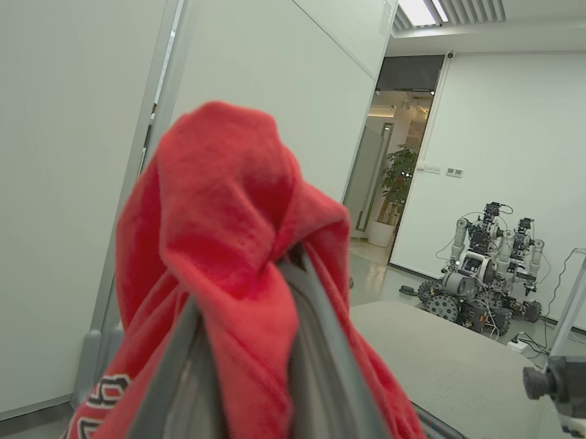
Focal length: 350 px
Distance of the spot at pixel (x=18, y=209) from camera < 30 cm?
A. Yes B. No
B
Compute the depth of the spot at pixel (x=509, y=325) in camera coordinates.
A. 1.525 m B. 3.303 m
B
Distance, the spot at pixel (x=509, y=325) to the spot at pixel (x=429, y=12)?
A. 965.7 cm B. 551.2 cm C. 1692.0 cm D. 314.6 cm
D
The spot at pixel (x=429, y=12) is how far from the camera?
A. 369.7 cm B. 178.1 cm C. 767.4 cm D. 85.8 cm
A
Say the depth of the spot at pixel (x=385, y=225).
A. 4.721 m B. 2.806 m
A
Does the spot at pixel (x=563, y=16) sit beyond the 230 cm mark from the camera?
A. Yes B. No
A
